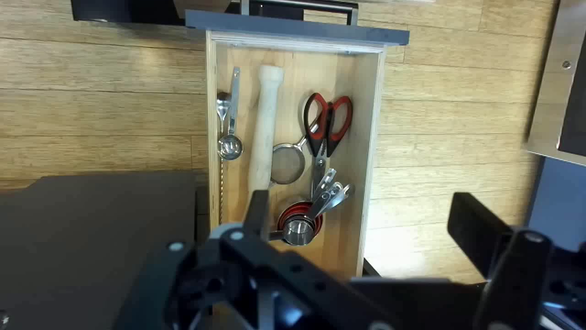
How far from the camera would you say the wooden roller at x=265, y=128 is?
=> 613 millimeters
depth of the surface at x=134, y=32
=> 1019 millimeters
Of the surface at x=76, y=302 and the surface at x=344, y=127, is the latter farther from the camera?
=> yes
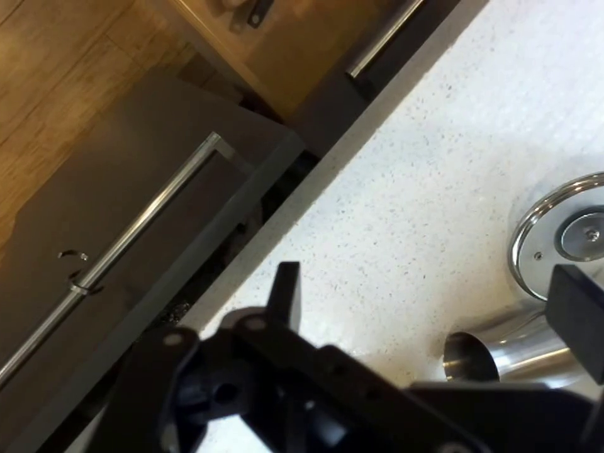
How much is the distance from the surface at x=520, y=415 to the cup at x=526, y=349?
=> 399 millimeters
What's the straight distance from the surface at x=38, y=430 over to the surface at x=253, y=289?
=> 197 millimeters
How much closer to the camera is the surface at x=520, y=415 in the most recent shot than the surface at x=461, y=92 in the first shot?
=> 1422 millimeters
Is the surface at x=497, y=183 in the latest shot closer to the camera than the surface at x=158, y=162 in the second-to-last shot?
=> yes
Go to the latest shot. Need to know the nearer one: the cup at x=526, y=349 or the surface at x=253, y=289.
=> the surface at x=253, y=289
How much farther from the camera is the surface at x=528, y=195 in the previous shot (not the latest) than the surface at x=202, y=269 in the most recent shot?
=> 1438 millimeters
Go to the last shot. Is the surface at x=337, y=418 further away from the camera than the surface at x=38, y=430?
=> no
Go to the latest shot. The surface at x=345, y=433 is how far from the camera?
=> 80 millimeters
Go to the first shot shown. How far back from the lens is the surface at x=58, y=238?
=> 643 millimeters
